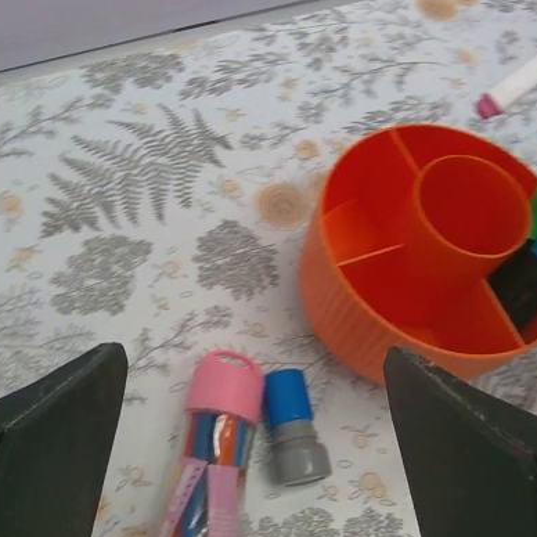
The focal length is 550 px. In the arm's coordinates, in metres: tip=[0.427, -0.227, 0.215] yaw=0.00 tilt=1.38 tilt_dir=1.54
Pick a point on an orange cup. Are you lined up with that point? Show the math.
Orange cup: pixel (418, 260)
Spot straight below the gripper: (211, 464)
Gap right in the picture ≈ 0.099 m
Gap up in the picture ≈ 0.096 m
Picture right, in the arm's axes = (cos(yaw), sin(yaw)) = (cos(0.00), sin(0.00)) = (1.000, 0.000)
Picture up, in the arm's axes = (-sin(yaw), cos(yaw)) = (0.000, 1.000)
Move = gap right * picture right + gap up * picture up = 0.099 * (1.000, 0.000) + 0.096 * (0.000, 1.000) = (0.099, 0.096) m
New position = tip + move = (0.427, -0.227) + (0.099, 0.096) = (0.526, -0.131) m
Distance to move = sqrt(0.099^2 + 0.096^2) = 0.138 m
Lined up (within 0.02 m)? 0.138 >= 0.02, so no
